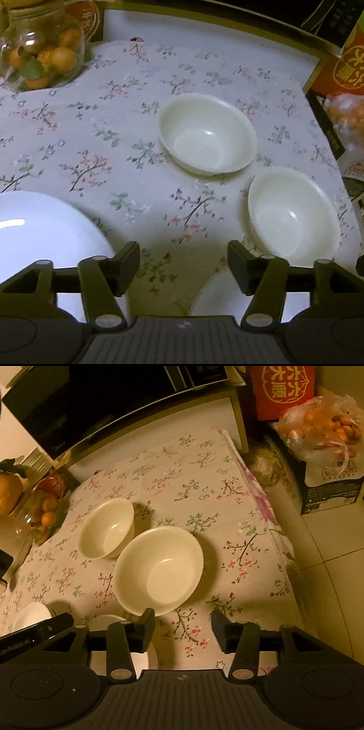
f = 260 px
Q1. Say the depth of the red box at <363, 56>.
A1. The camera depth at the red box at <363, 56> is 50.9 centimetres.

Q2. Which of these is closer to the viewer: the large white plate at <13, 245> or the floral tablecloth at <103, 145>?
A2. Checking the large white plate at <13, 245> against the floral tablecloth at <103, 145>, the one with less depth is the large white plate.

Q3. Between the large white plate at <13, 245> and the red box at <363, 56>, what's the distance?
A3. The distance of the large white plate at <13, 245> from the red box at <363, 56> is about 82.9 centimetres.

Q4. Between point <322, 280> and the floral tablecloth at <103, 145>, what's the distance?
A4. The floral tablecloth at <103, 145> lies at a distance from point <322, 280> of about 25.2 centimetres.

Q5. Depth reading at point <360, 362>?
A5. From the viewpoint of this photo, point <360, 362> is 3.5 centimetres away.

Q6. What's the distance to point <94, 80> from the camera position?
A6. From where the picture was taken, point <94, 80> is about 33.1 centimetres away.

